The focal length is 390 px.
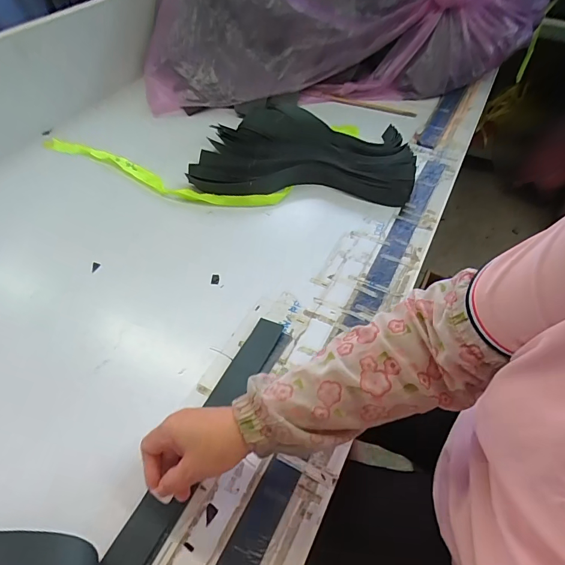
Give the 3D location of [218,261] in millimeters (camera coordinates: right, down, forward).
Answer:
(-104, -34, 642)

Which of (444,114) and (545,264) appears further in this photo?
(444,114)

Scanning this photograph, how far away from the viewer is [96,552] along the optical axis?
0.387 m

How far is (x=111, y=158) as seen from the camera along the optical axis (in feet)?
2.621

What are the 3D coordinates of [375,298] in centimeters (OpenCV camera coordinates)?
(14.5, 2.6, 61.0)

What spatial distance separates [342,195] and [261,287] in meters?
0.292

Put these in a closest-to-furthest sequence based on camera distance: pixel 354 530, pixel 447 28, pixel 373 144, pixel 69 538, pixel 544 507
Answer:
pixel 544 507, pixel 69 538, pixel 354 530, pixel 373 144, pixel 447 28

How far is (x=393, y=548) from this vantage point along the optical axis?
0.507 meters

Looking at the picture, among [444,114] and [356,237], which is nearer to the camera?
[356,237]

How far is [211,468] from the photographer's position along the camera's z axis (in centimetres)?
36.4

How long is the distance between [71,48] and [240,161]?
1.504 ft

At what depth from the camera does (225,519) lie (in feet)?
1.369

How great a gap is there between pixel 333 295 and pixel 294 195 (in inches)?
10.27

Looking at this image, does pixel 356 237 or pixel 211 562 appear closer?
pixel 211 562

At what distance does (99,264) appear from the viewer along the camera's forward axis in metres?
0.641

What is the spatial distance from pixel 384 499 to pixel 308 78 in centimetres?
97.2

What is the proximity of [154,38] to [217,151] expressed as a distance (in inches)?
13.29

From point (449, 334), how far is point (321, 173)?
51.7 centimetres

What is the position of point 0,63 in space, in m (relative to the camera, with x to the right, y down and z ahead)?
(-0.598, -0.464, 0.835)

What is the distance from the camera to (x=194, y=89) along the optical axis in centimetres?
92.5

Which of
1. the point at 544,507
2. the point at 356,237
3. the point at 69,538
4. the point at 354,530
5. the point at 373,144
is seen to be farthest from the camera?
the point at 373,144

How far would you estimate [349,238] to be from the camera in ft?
2.304

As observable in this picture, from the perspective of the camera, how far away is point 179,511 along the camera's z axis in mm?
421
